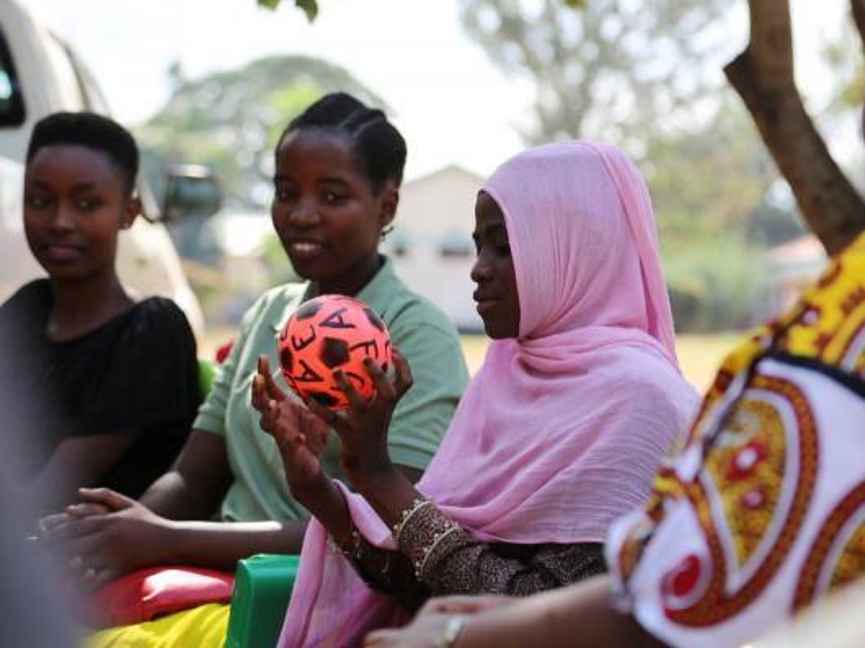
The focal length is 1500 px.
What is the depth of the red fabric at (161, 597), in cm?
327.7
